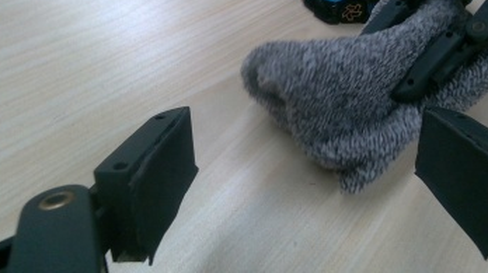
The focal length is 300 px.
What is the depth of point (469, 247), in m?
0.145
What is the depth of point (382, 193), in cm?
15.8
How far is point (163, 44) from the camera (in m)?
0.215
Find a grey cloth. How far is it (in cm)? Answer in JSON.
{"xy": [323, 81], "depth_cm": 13.0}
